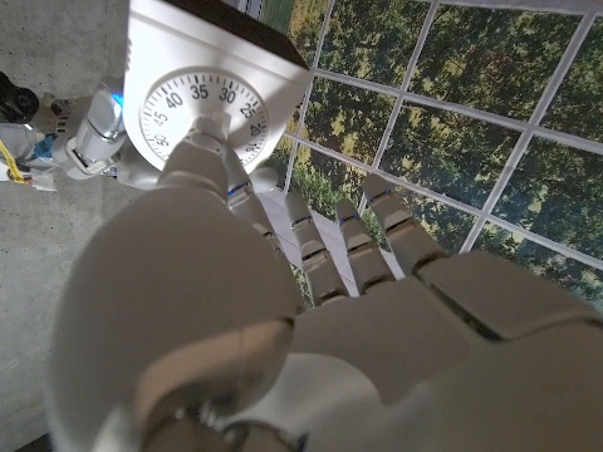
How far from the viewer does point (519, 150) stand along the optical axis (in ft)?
1.380

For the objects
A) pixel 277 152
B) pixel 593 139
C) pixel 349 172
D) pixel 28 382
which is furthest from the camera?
pixel 28 382

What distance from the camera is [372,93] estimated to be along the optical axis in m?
0.536

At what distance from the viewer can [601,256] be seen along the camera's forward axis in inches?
15.38

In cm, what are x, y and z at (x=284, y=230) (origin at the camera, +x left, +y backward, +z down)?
(4.4, -72.7, 1.1)

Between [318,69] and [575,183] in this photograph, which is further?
[318,69]

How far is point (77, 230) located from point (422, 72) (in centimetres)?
106.4

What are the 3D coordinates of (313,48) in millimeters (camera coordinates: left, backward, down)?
(-25, -596, -341)

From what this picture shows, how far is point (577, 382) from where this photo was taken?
0.043 metres

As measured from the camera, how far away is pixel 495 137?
0.434m

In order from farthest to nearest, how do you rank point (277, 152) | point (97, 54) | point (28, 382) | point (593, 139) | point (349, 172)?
point (28, 382)
point (97, 54)
point (277, 152)
point (349, 172)
point (593, 139)

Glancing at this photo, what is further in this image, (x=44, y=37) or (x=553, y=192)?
(x=44, y=37)

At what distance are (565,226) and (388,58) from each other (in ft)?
1.234

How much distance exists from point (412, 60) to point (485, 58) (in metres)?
0.110

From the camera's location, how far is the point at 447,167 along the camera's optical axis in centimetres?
48.0

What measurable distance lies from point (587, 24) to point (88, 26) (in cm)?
103.2

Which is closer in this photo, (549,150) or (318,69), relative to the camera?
(549,150)

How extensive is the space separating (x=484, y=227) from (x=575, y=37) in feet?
0.841

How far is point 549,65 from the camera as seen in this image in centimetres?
38.8

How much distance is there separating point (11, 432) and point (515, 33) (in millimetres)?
1809

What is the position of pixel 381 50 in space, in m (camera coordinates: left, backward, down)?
(-0.145, -0.516, -0.293)

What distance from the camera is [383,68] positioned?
20.40 inches

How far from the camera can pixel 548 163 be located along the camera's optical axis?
0.404 meters
